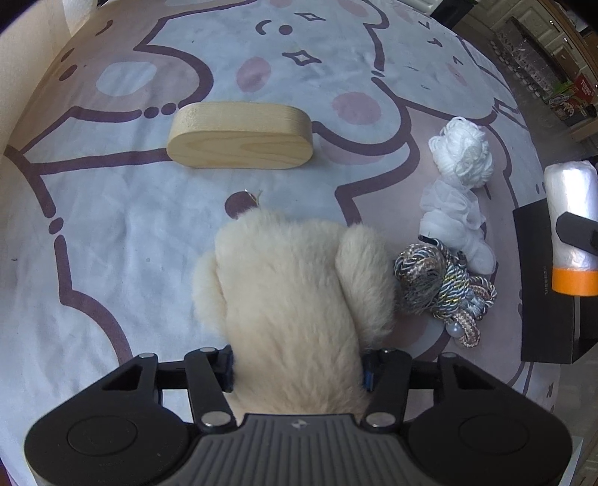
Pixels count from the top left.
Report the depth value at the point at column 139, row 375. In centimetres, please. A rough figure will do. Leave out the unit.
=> 8
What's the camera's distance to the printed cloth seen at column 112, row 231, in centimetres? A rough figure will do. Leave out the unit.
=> 15
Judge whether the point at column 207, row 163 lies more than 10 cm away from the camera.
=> Yep
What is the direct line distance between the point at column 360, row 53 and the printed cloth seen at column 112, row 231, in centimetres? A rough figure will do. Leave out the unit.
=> 29
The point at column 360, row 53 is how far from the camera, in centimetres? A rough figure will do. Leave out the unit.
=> 23
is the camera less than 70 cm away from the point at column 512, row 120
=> Yep
